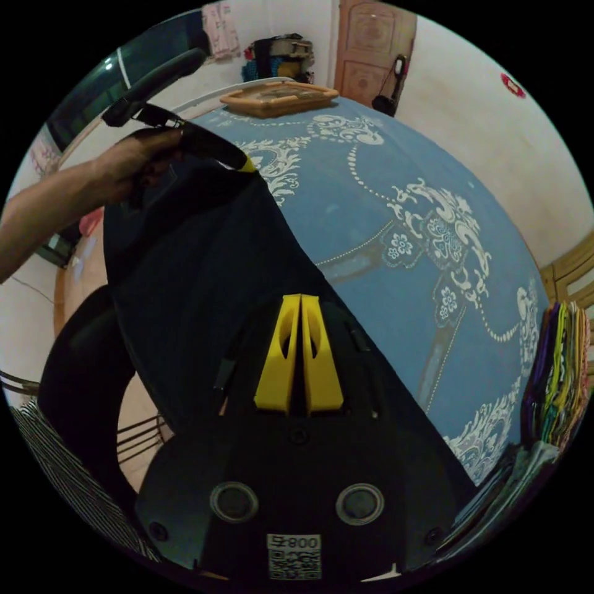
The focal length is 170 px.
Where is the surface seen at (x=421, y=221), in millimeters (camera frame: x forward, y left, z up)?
(234, -207, 142)

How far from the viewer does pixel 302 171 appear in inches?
10.20

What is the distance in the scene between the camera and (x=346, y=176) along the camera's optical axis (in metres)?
0.256

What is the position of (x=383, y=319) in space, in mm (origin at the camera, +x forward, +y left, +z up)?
(193, -99, -17)

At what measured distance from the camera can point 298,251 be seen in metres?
0.203

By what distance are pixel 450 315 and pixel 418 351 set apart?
8.1 cm

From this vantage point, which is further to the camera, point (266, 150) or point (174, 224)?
point (266, 150)

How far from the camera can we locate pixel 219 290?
6.99 inches

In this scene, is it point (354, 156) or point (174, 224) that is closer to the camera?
point (174, 224)

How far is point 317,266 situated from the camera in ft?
0.689

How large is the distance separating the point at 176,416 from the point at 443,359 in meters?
0.333

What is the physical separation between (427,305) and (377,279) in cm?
8.1

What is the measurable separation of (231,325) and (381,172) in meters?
0.376

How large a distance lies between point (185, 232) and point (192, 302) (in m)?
0.101

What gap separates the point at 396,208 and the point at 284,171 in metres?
0.204

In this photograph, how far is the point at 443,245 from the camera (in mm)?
223

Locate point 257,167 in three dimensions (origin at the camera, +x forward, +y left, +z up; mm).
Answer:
(264, 80, 259)

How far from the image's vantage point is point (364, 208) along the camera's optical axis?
0.776ft

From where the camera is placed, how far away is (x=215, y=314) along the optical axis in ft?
0.565

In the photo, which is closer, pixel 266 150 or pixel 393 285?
pixel 393 285

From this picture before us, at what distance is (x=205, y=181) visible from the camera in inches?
8.38
